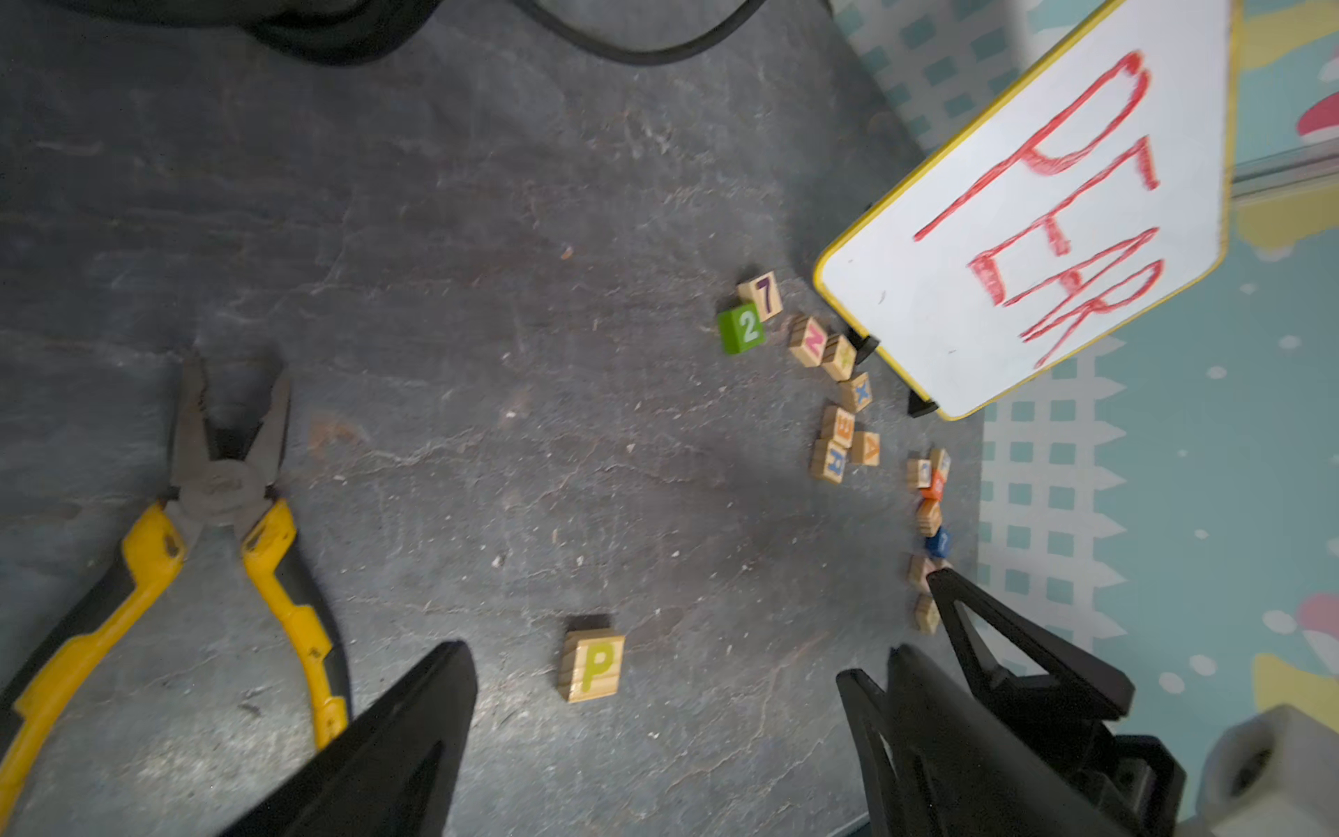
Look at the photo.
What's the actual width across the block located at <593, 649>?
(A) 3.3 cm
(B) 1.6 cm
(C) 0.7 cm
A
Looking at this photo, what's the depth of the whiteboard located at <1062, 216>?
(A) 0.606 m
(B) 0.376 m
B
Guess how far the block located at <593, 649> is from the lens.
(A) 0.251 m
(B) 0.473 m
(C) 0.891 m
A
